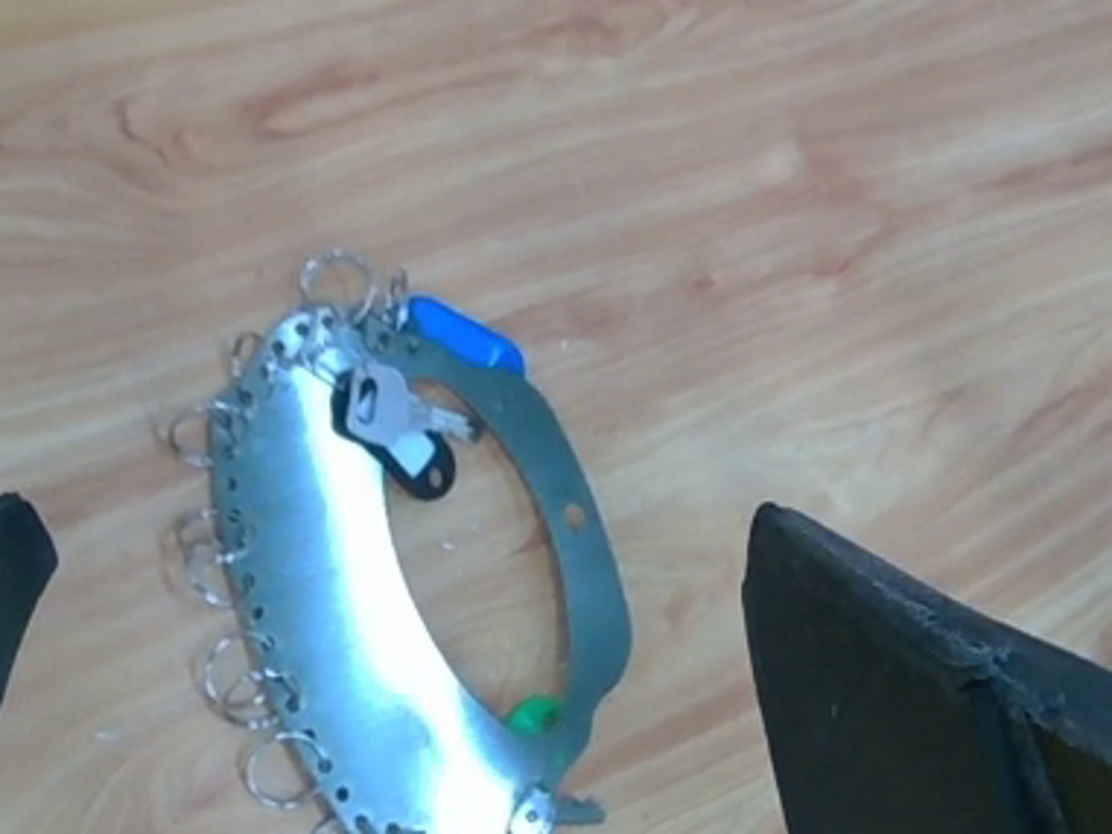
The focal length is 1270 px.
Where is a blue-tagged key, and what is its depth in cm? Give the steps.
Location: (442, 322)
Edge pixels: (410, 307), (523, 368)
Apparent span = √((523 - 410)² + (368 - 307)²) = 128 px
Physical span ≈ 4.2 cm
Distance from the camera = focal length × physical span / apparent span = 1270 × 4.2 / 128 = 41.7 cm
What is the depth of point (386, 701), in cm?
37.3
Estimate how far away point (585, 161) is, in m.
0.448
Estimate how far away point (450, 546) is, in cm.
39.8
